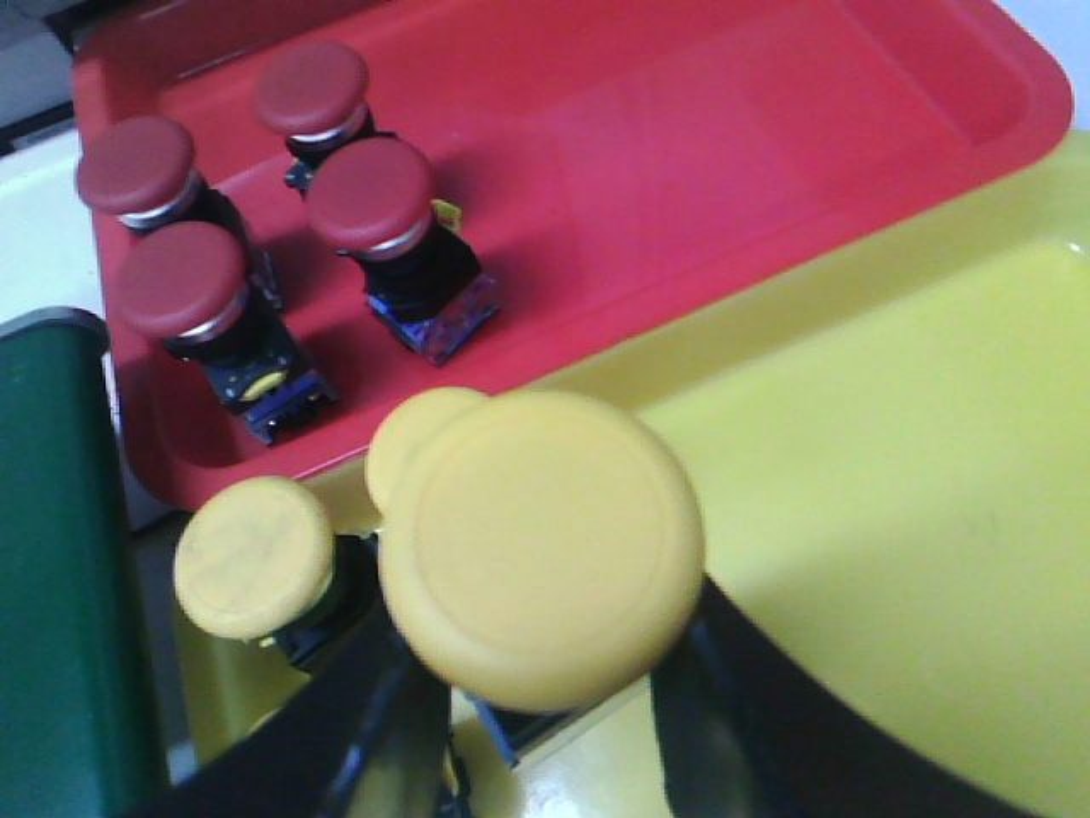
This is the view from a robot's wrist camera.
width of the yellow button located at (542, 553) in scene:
0.033 m
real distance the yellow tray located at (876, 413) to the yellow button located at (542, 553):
0.214 m
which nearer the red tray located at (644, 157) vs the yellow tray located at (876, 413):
the yellow tray
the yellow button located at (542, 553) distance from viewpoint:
0.082 m
